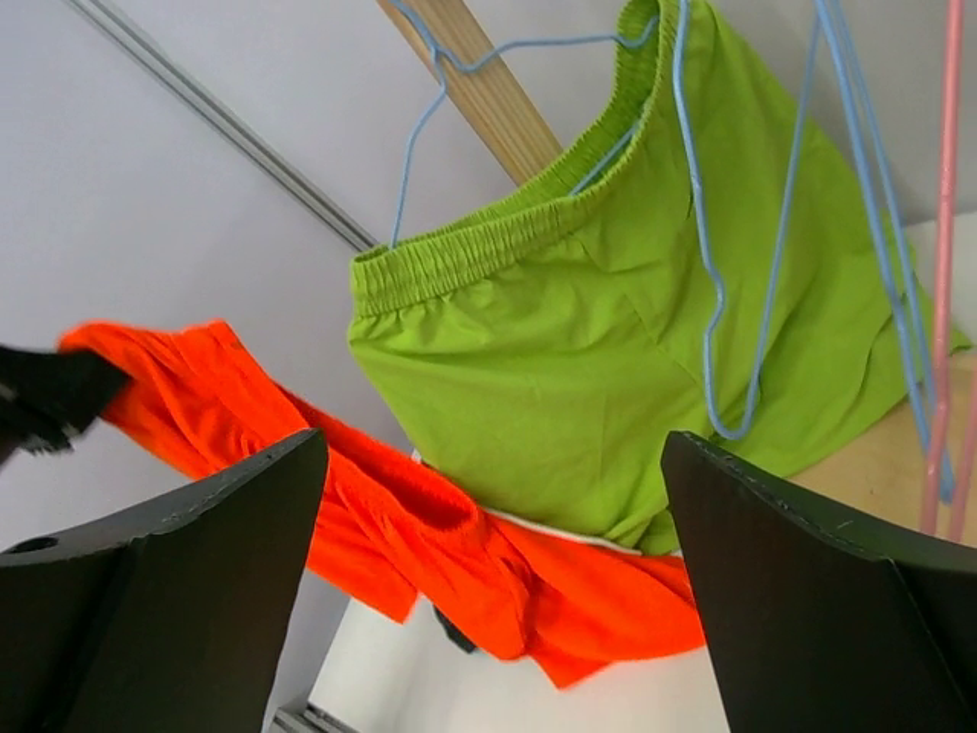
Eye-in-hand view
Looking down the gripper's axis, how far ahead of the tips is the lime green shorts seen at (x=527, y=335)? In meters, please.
0.214 m
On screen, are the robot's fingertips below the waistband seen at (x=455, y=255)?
Yes
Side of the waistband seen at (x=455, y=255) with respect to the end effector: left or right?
Left
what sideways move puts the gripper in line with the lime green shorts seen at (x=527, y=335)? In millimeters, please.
28 mm right
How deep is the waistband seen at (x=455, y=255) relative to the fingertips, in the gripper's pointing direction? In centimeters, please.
22.9 cm
